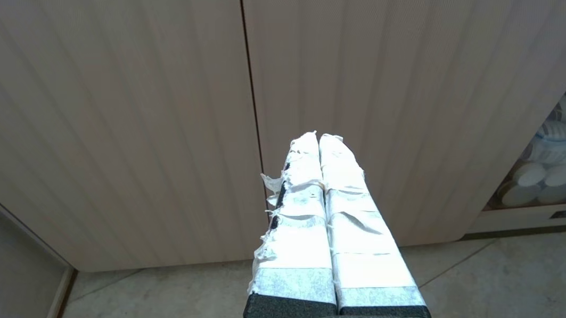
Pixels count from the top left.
**Question:** Which lies at a shorter distance from the camera: the spot at pixel column 44, row 289 or the spot at pixel column 330, row 68?
**Answer:** spot at pixel column 330, row 68

**Question:** What depth would a depth sensor at the camera report for the spot at pixel column 459, row 86 in cm? No need to be exact. Number only.
**Answer:** 44

**Question:** What's the depth to the spot at pixel column 204, row 133 in cm? No need to be exact. Number only.
**Answer:** 47

**Question:** Figure out whether the spot at pixel column 501, row 28 or the spot at pixel column 129, row 193 is nearer the camera.
**Answer:** spot at pixel column 501, row 28

**Question:** From where this photo was taken, how far away is the spot at pixel column 102, row 65 in cm? No need to be exact. Number only.
**Answer:** 39

